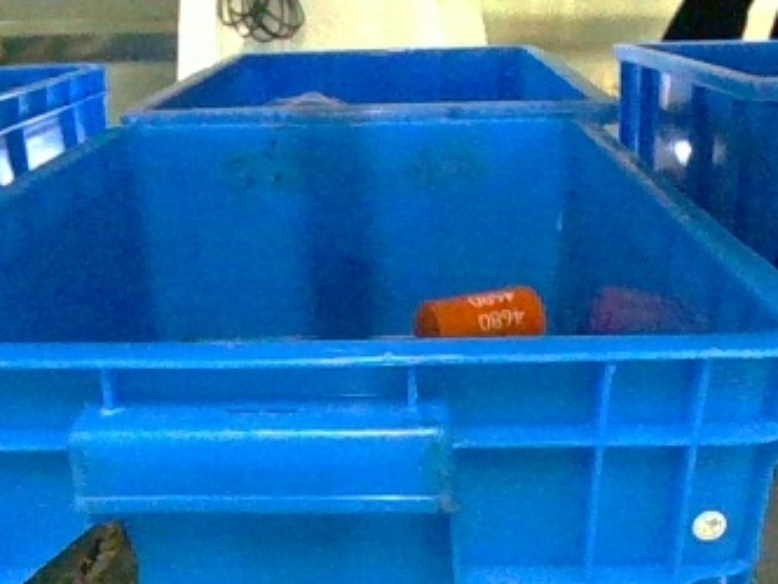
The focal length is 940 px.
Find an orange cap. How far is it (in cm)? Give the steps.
Pixel: (507, 313)
Edge pixels: (418, 311), (544, 311)
Apparent size = 544 - 418 = 126 px
Real size: about 8.3 cm
Depth = focal length * real size / apparent size = 940 * 8.3 / 126 = 61.9 cm
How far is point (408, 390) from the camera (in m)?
0.254
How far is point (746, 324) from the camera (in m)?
0.303
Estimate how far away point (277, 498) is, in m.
0.253
